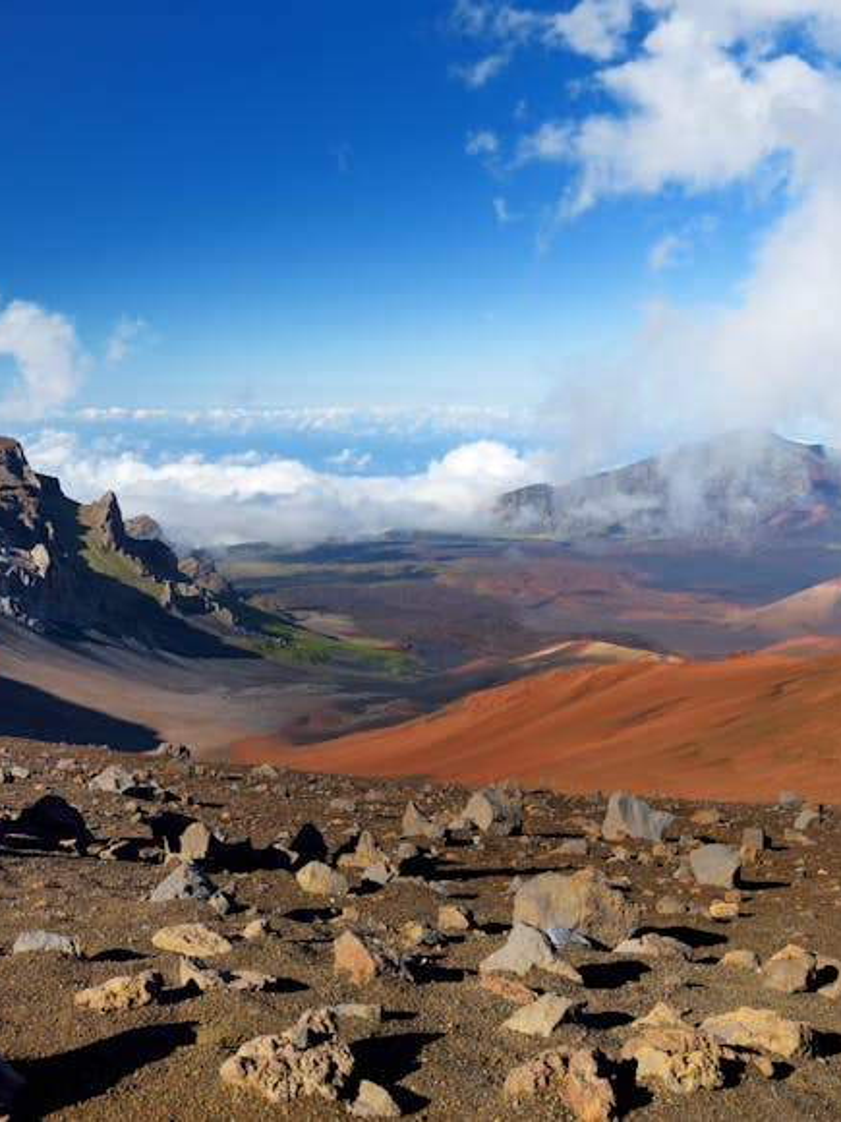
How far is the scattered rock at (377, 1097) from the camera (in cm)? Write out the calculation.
Endpoints: (347, 1106), (400, 1106)
Actual size: about 22.4 cm
Size in the image = 400 - 347 = 53 px
Focal length: about 960 px
Distance = focal length * actual size / size in the image = 960 * 22.4 / 53 = 405.7 cm
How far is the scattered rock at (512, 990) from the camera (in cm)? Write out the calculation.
Endpoints: (477, 977), (537, 998)
Actual size: about 36.9 cm
Size in the image = sqrt((537 - 477)^2 + (998 - 977)^2) = 64 px
Distance = focal length * actual size / size in the image = 960 * 36.9 / 64 = 553.5 cm
